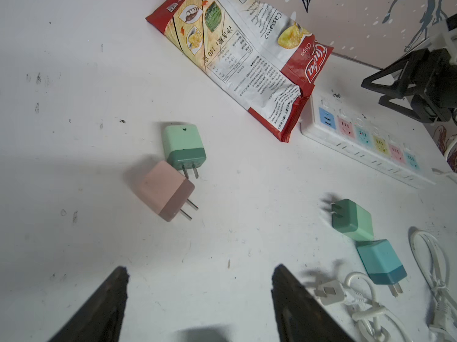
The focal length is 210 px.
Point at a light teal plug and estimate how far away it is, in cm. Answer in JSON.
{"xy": [352, 218], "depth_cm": 27.8}
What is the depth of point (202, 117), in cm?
29.2
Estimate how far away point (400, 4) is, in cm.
50.2
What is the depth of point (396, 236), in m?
0.34
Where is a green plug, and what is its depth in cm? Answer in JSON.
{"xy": [185, 153], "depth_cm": 22.6}
